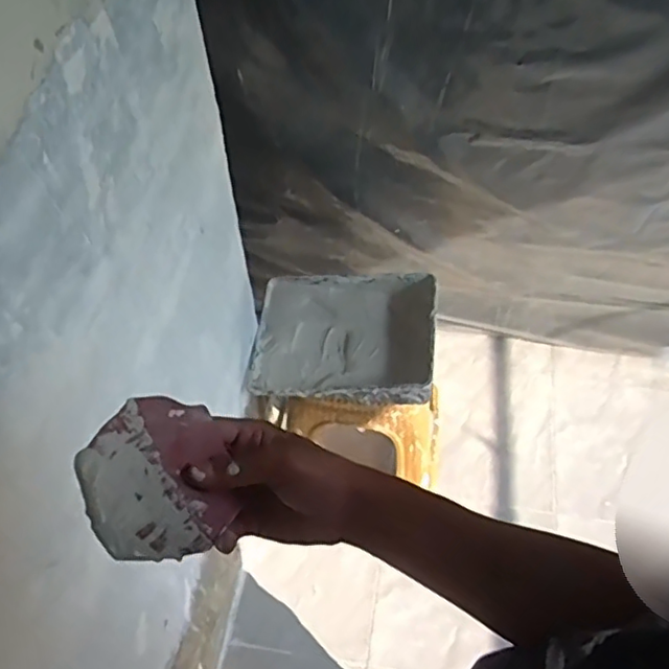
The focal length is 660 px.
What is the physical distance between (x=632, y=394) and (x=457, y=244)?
2.276ft

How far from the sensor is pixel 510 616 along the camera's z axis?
1.473 feet

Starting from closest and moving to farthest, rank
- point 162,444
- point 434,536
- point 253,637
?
point 162,444 < point 434,536 < point 253,637

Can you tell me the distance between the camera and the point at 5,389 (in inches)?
20.67

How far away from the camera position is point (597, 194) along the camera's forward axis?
47.87 inches

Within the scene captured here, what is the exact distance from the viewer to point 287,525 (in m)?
0.454

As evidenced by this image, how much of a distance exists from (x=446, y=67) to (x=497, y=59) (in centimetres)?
7.5

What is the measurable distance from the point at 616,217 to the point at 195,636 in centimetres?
108.7

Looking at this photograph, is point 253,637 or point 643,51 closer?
point 643,51

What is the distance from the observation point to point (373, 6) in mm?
928

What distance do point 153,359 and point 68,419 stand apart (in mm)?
177

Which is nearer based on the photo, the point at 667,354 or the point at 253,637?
the point at 253,637

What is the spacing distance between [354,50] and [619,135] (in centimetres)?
43.6

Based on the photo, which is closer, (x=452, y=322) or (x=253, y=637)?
(x=253, y=637)

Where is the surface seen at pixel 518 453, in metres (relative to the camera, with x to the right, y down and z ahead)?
(0.450, 0.289, 1.619)

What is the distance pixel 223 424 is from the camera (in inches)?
17.82

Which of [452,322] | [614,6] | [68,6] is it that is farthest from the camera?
[452,322]

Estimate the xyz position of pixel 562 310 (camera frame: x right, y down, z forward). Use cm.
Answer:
(54.9, -5.7, 159.6)

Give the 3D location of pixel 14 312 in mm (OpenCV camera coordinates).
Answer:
(-253, -18, 523)

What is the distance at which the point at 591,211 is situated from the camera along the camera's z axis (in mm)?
1261

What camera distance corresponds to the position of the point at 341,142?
3.790 ft

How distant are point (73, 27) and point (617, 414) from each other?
5.275 ft

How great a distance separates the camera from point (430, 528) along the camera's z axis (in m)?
0.461
